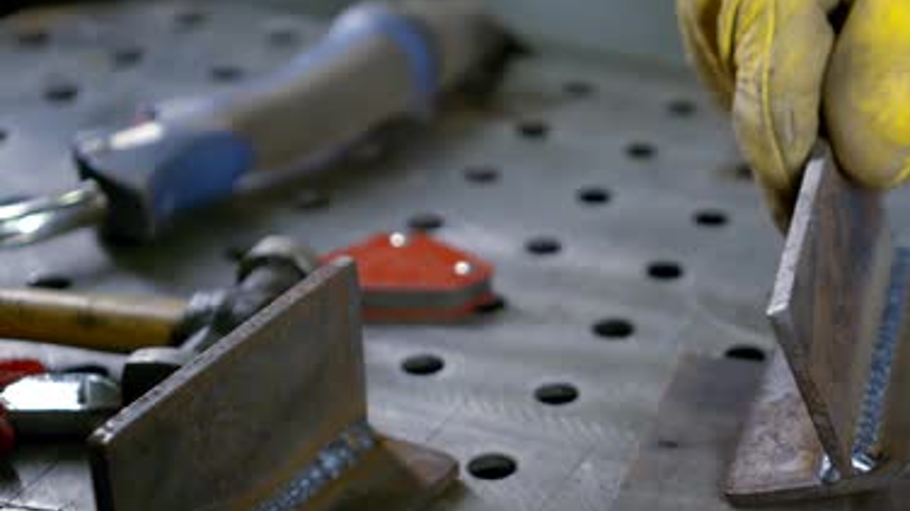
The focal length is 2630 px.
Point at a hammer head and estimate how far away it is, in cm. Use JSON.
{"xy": [221, 311], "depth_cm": 102.3}
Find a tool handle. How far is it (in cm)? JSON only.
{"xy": [289, 112], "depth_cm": 123.5}
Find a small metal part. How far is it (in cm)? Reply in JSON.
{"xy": [245, 485], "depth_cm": 93.9}
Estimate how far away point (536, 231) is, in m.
1.207
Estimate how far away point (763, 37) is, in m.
0.993
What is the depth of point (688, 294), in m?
1.152
